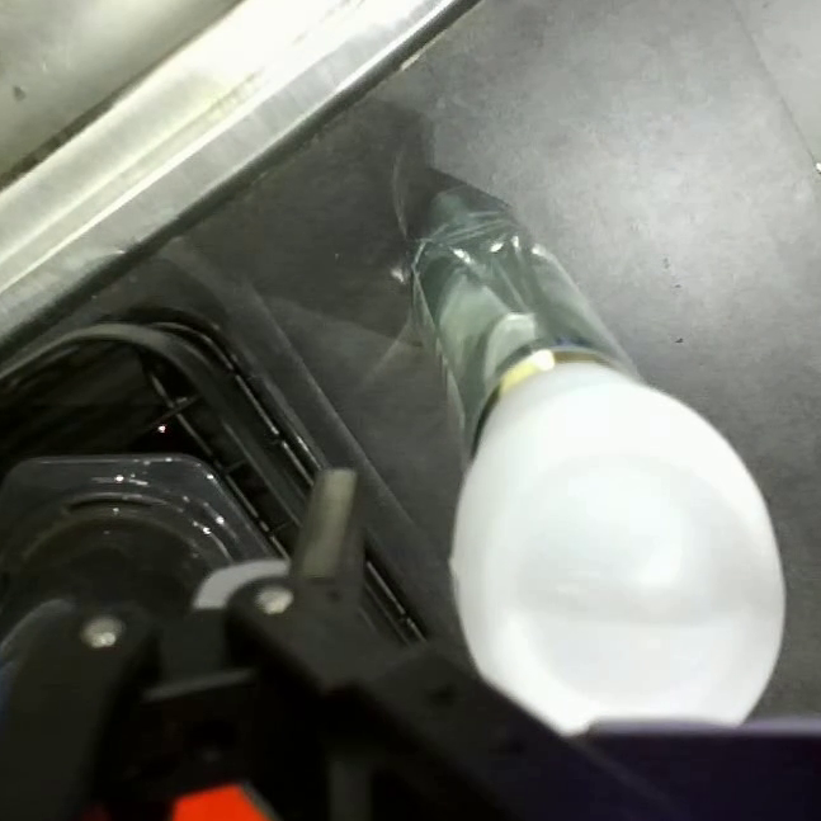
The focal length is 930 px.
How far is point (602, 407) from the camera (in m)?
0.14
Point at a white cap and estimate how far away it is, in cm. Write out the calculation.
Pixel: (618, 579)
Edges: (454, 554), (773, 536)
Span in the image = √((773 - 454)² + (554 - 536)²) = 320 px
Actual span ≈ 4.9 cm
Depth = focal length × actual span / span in the image = 930 × 4.9 / 320 = 14.2 cm
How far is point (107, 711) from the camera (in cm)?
9.3
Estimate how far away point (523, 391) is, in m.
0.15
